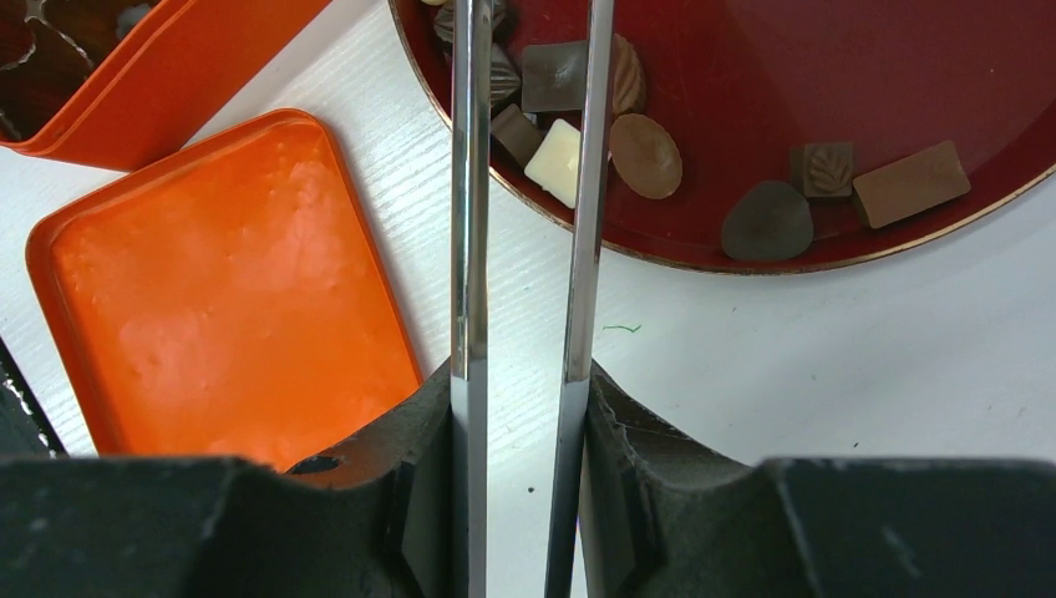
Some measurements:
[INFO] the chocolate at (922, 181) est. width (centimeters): 2.1
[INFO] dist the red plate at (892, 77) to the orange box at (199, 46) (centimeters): 28.7
